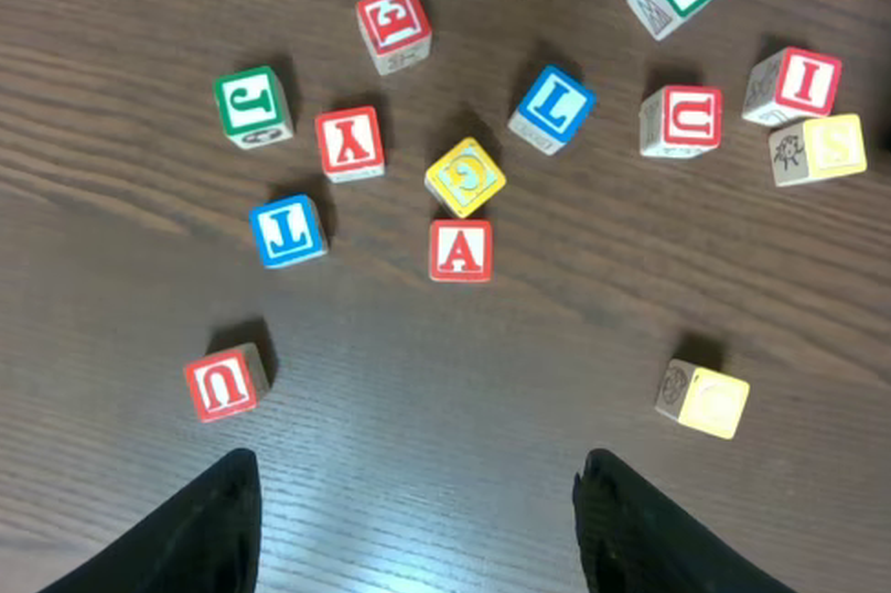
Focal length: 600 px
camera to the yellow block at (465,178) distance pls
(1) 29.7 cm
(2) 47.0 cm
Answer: 1
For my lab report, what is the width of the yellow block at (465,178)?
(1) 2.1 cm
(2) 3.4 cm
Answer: 2
